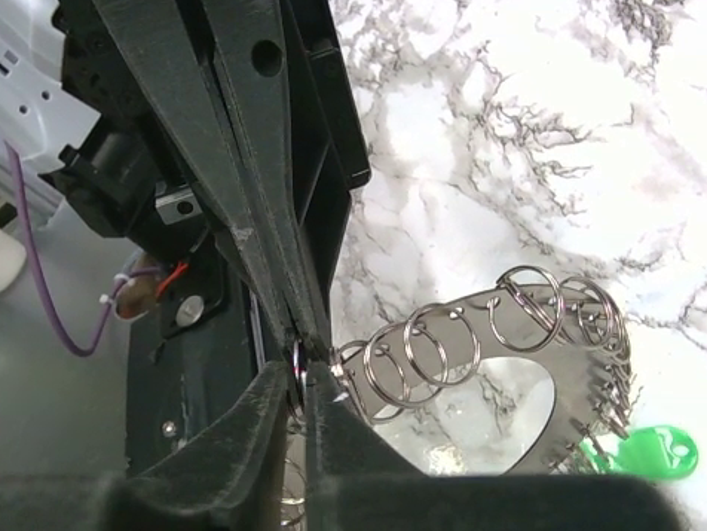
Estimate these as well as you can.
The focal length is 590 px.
Camera-wise, the green key at (651, 455) or the spot at (116, 409), which is closer?
Answer: green key at (651, 455)
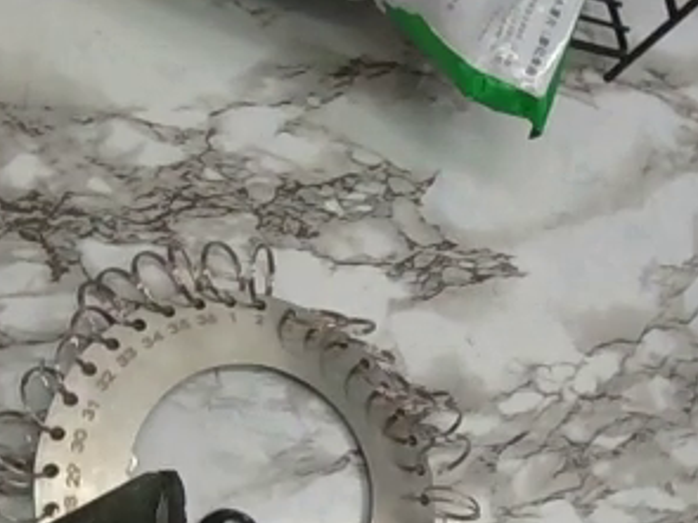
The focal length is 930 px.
Camera-wise, the spot at (651, 296) or the spot at (415, 292), which is closer?
Answer: spot at (415, 292)
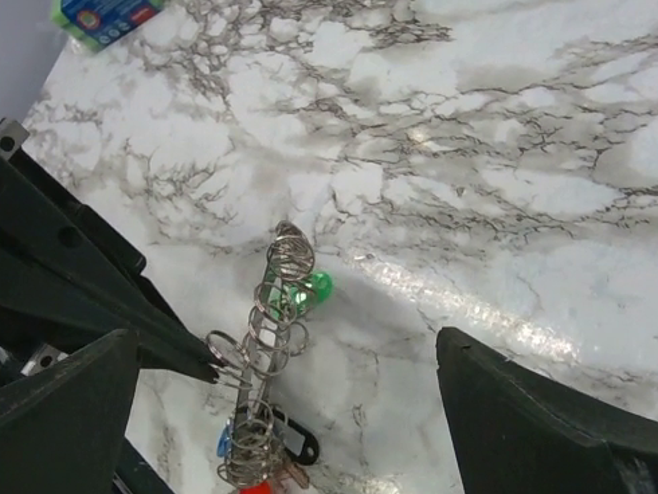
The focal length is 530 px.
Camera-wise, the spot at (245, 160) or the spot at (47, 372), which is closer?
Answer: spot at (47, 372)
